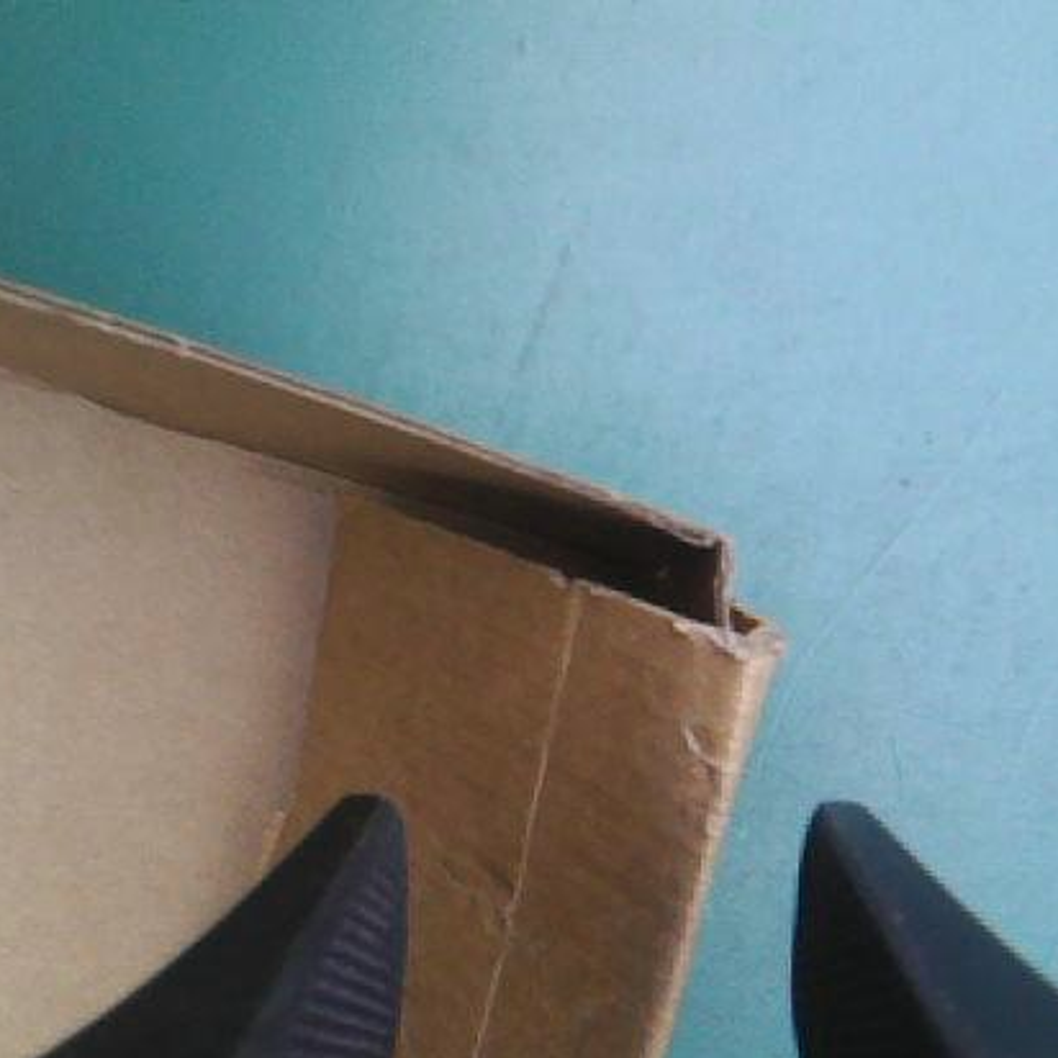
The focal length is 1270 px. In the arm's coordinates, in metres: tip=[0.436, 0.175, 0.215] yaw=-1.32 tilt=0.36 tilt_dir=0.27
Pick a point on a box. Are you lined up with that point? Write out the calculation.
Box: at (124, 597)
Going straight down, the gripper lands at: (600, 827)
Gap right in the picture: about -0.091 m
Gap up in the picture: about 0.022 m
Picture right, in the arm's axes = (cos(yaw), sin(yaw)) = (cos(-1.32), sin(-1.32)) = (0.248, -0.969)
Picture up, in the arm's axes = (-sin(yaw), cos(yaw)) = (0.969, 0.248)
Move = gap right * picture right + gap up * picture up = -0.091 * (0.248, -0.969) + 0.022 * (0.969, 0.248) = (-0.001, 0.094) m
Goal = tip + move = (0.436, 0.175) + (-0.001, 0.094) = (0.435, 0.269) m
Distance to move = sqrt((-0.001)^2 + 0.094^2) = 0.094 m
Lined up (within 0.02 m)? 0.094 >= 0.02, so no
